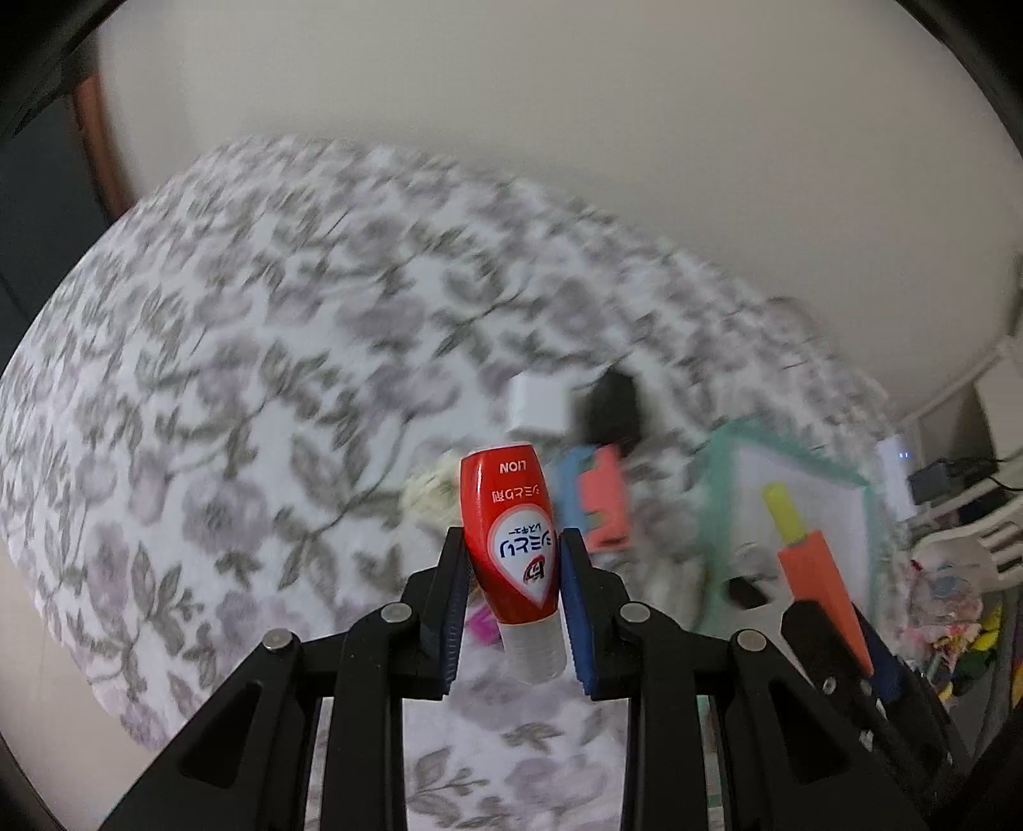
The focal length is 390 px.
Does the flowered cloth at (222,405) or the small red bottle at (506,503) sit farther from the camera? Answer: The flowered cloth.
Any idea how wide the small red bottle at (506,503) is? Roughly is fine. Answer: 2 cm.
